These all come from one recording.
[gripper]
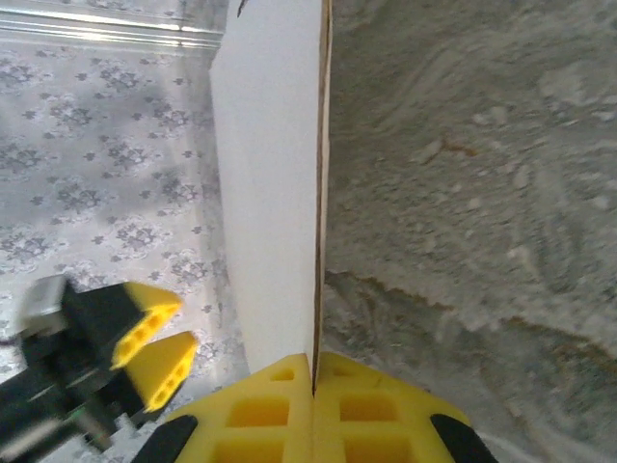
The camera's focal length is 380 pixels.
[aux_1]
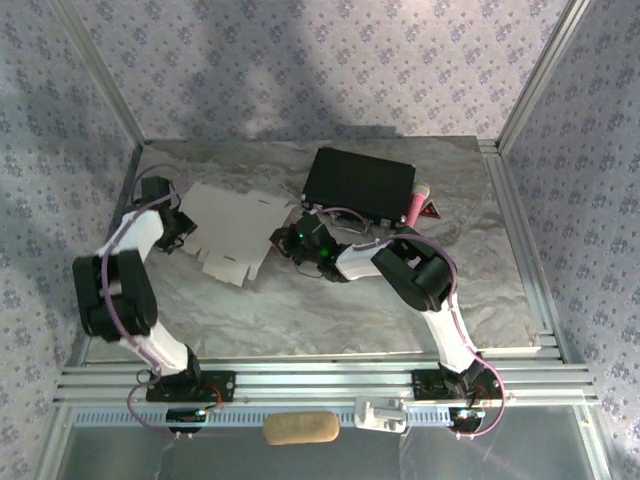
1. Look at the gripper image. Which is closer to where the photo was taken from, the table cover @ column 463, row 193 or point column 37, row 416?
The table cover @ column 463, row 193, I think.
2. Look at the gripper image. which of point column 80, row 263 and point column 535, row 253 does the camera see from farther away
That would be point column 80, row 263.
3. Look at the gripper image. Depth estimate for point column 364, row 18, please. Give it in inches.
I'd say 5.5 inches.
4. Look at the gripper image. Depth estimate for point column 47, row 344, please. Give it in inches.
9.3 inches or so.
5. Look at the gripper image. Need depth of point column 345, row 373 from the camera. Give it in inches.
Point column 345, row 373 sits about 3.2 inches away.
